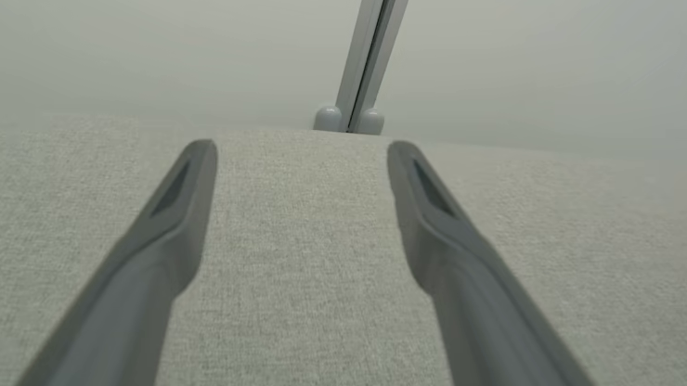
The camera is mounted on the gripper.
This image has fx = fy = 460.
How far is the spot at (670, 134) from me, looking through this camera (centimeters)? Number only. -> 84.9
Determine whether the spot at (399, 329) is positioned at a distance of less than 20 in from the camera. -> yes
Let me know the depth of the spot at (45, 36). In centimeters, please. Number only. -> 54.2
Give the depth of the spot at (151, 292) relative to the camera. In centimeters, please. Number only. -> 7.5
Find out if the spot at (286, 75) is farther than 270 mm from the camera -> yes
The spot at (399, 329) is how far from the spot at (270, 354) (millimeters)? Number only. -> 65
